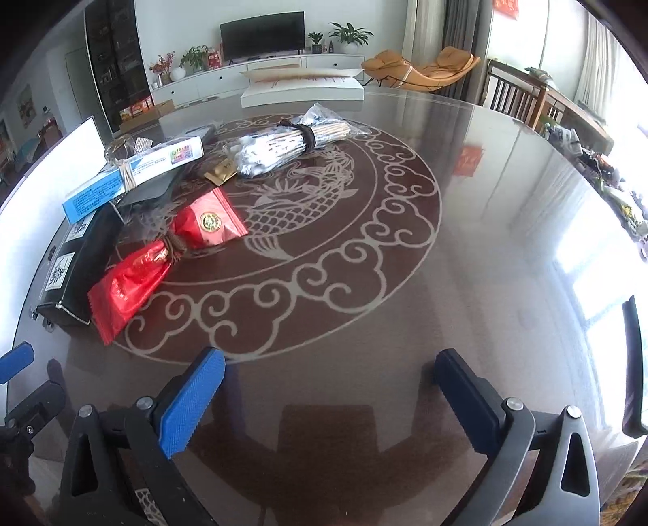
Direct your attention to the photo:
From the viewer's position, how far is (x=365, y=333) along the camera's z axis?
124 mm

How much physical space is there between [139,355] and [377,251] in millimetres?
161

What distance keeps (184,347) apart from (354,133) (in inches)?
9.30

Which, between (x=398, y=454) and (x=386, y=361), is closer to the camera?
(x=398, y=454)

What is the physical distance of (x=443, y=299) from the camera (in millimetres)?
134

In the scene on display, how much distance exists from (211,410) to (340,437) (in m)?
0.063

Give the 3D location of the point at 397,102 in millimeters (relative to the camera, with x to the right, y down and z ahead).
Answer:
(122, -306, 344)

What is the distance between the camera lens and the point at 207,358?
96mm

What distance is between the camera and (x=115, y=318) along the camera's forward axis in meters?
0.106

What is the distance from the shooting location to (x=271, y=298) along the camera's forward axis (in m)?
0.135

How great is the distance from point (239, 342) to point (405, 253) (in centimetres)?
11.1

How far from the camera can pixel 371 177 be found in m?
0.200

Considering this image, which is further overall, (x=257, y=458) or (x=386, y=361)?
(x=386, y=361)

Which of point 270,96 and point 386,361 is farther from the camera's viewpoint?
point 270,96

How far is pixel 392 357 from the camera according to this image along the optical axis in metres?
0.116

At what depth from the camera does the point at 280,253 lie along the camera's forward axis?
15.2 centimetres

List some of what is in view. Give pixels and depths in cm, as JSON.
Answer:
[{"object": "desk", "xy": [466, 243], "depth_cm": 15.9}]

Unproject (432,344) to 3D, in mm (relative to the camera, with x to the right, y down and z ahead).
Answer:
(55, 35, 119)
